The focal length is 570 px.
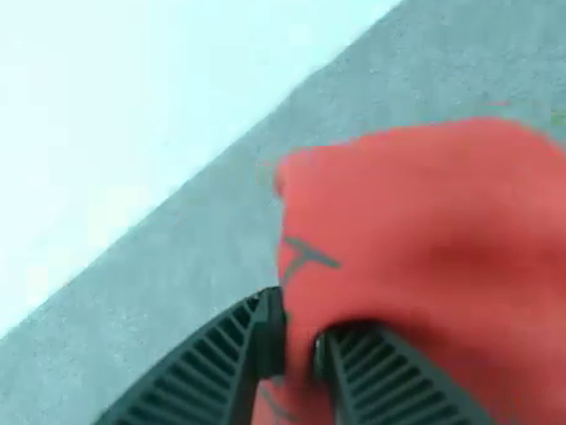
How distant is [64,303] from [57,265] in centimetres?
3.3

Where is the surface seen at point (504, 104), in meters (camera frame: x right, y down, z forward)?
(0.191, -0.093, 0.475)

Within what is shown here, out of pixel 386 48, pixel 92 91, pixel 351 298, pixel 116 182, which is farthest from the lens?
pixel 386 48

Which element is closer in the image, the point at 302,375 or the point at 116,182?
the point at 302,375

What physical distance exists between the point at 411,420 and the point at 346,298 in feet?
0.123

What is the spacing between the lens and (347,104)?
1.747 feet

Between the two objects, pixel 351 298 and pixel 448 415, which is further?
pixel 351 298

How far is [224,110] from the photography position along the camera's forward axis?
51.1 centimetres

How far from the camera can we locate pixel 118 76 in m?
0.443

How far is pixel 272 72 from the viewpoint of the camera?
20.14 inches

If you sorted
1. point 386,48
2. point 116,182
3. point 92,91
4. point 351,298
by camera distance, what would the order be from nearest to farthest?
1. point 351,298
2. point 92,91
3. point 116,182
4. point 386,48

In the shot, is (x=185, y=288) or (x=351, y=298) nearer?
(x=351, y=298)

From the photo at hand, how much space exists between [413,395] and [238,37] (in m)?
0.423

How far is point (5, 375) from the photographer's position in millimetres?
482

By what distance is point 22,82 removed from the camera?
411 millimetres

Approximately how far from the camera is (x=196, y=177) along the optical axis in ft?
1.754

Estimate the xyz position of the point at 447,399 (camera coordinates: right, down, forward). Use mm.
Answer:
(27, 31, 92)

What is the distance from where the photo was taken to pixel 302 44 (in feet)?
1.673

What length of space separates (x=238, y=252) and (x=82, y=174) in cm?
14.0

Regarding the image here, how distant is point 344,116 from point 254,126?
0.277 ft

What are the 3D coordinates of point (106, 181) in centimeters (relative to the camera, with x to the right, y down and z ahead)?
(-14.7, -2.6, 48.8)

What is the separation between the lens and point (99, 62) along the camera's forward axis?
0.430 meters

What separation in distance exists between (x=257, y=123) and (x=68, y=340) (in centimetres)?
24.7
